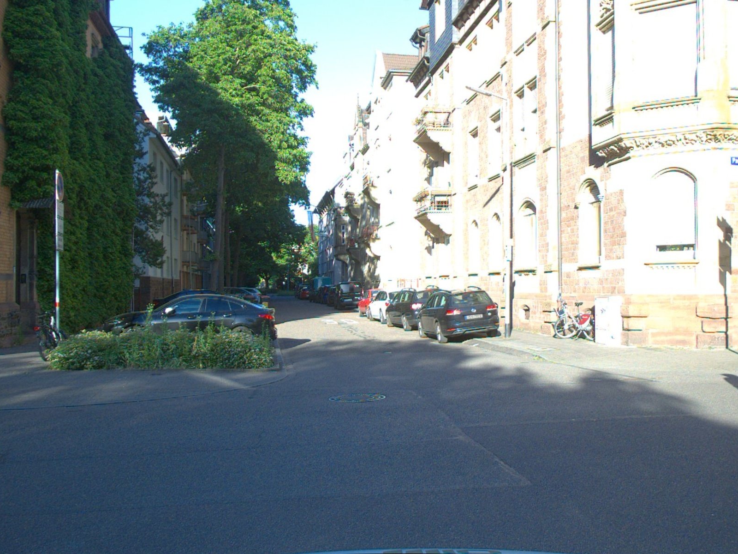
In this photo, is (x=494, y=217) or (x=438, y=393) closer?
(x=438, y=393)

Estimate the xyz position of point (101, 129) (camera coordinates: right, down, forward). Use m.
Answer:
(-9.93, -5.21, 28.19)

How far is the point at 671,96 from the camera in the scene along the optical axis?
1668cm

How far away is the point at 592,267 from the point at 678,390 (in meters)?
10.0

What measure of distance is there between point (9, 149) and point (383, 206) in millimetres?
34425

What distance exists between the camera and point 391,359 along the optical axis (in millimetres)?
16117

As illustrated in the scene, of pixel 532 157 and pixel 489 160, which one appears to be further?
pixel 489 160

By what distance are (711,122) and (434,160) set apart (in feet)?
68.4

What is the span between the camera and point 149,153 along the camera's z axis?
43.7 metres

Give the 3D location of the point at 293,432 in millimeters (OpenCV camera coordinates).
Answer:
(-761, 1485, 7525)

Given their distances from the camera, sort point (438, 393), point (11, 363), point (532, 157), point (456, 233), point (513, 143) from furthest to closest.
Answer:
point (456, 233) > point (513, 143) > point (532, 157) > point (11, 363) > point (438, 393)

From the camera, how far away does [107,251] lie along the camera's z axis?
3010 centimetres

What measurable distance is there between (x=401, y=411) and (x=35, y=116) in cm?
1485

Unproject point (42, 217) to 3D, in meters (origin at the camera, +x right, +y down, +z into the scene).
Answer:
(-9.17, -1.59, 21.38)

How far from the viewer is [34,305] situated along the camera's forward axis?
69.8 ft

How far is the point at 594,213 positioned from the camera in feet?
66.0

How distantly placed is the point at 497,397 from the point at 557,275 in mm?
12596

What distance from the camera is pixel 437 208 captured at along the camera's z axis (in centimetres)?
3319

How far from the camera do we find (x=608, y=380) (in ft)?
36.6

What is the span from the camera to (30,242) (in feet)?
69.8

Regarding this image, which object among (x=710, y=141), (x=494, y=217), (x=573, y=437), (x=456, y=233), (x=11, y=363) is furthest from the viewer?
(x=456, y=233)

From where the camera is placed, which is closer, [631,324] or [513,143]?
[631,324]

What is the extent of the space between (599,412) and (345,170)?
70287 millimetres
